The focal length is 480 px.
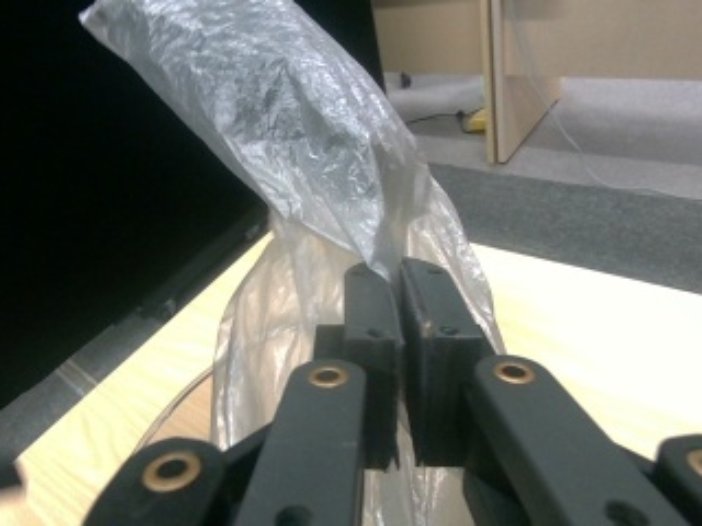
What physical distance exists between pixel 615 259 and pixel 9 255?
4.962ft

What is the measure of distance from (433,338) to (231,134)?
0.353 ft

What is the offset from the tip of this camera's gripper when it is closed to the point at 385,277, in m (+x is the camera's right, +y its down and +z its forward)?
(0.000, -0.003, 0.003)

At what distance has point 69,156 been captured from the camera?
111.0cm

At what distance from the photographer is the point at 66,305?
121.6 centimetres

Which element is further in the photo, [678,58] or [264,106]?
[678,58]

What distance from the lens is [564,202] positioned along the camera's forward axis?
1.520m

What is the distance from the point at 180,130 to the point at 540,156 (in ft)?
4.067

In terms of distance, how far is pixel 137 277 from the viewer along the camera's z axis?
134.9cm

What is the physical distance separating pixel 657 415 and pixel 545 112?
6.124ft

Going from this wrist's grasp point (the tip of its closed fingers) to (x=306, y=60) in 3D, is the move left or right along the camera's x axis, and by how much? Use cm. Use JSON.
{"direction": "left", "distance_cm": 2.3}

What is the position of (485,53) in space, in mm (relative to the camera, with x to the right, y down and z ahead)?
(431, -669, 1518)

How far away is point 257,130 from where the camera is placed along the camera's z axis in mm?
155

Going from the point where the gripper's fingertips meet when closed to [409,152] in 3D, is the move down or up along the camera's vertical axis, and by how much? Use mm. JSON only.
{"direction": "up", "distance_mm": 42}

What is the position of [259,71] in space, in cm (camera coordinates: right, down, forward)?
(-3.0, -6.4, 15.9)

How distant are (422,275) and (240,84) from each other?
0.317 feet

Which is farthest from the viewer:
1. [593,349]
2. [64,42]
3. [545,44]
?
[545,44]

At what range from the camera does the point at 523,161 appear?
174.8cm

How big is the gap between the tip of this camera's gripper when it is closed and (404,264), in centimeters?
1.3

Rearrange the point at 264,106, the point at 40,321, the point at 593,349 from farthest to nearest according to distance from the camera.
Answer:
the point at 40,321, the point at 593,349, the point at 264,106

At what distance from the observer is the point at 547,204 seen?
152.6 cm

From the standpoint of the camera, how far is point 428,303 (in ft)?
0.296

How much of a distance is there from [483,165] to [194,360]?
1544 mm

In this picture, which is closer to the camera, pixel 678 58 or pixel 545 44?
pixel 678 58

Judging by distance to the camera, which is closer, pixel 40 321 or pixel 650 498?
pixel 650 498

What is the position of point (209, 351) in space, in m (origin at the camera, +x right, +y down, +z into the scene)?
(-0.137, 0.086, 0.461)

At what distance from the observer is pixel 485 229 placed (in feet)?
4.938
